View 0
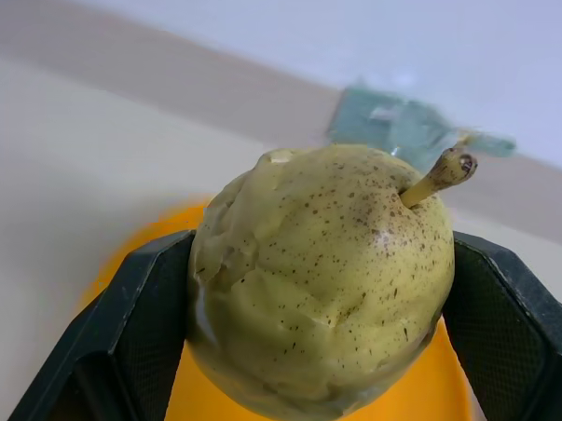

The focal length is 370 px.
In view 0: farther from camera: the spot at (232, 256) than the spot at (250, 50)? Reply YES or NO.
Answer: NO
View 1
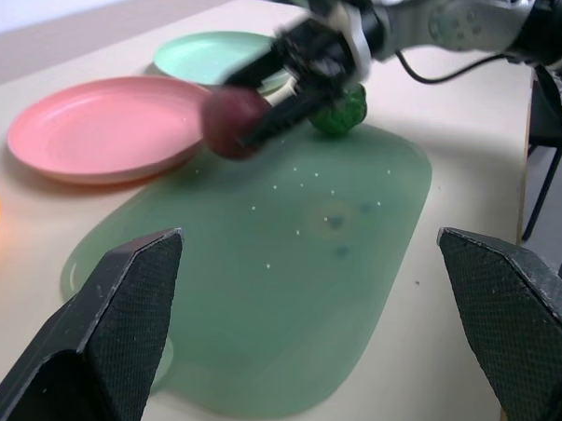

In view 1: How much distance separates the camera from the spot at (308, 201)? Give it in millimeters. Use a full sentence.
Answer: From where the picture was taken, the spot at (308, 201) is about 298 mm away.
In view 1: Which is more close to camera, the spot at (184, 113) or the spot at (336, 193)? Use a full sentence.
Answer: The nearer to the camera, of the spot at (184, 113) and the spot at (336, 193), is the spot at (336, 193).
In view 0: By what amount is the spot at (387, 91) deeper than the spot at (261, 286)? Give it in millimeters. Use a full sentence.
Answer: Compared with the spot at (261, 286), the spot at (387, 91) is farther from the lens by 420 mm.
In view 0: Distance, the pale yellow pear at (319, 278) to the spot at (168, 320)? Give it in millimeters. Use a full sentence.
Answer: The spot at (168, 320) lies at a distance from the pale yellow pear at (319, 278) of about 34 mm.
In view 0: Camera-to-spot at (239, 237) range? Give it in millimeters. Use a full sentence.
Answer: In camera coordinates, the spot at (239, 237) has a depth of 72 mm.
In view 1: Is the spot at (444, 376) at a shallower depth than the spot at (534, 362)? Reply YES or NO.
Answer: NO
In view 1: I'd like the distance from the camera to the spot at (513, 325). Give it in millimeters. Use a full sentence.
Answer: The distance between the camera and the spot at (513, 325) comes out to 71 mm.
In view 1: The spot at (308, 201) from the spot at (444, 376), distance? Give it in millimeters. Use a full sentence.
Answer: Measured point to point, the spot at (308, 201) and the spot at (444, 376) are 155 mm apart.
